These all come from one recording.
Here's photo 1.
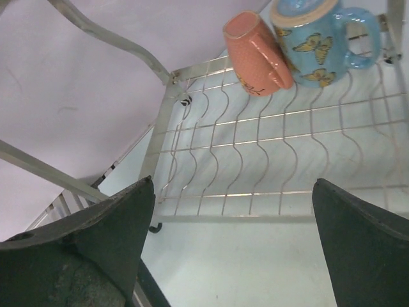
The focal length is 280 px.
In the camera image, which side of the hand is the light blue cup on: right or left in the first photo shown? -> right
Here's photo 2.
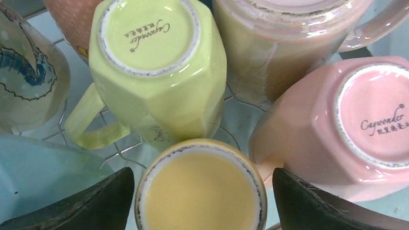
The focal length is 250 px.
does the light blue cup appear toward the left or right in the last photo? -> left
